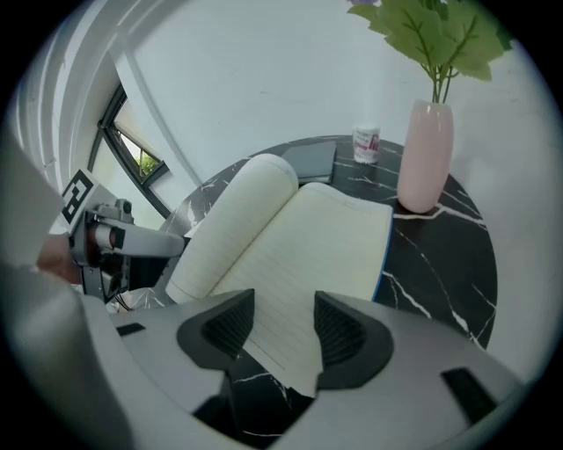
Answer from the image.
The actual distance between the small white jar located at (367, 143) and the spot at pixel (348, 241) is close to 8.2 inches.
The actual distance between the spot at pixel (201, 119) and the paper located at (284, 321) is close to 31.0 inches.
The actual distance between the spot at pixel (168, 252) and the spot at pixel (272, 134) is close to 23.9 inches.
The actual distance between the spot at pixel (375, 243) and the spot at pixel (368, 270) is close to 1.3 inches.
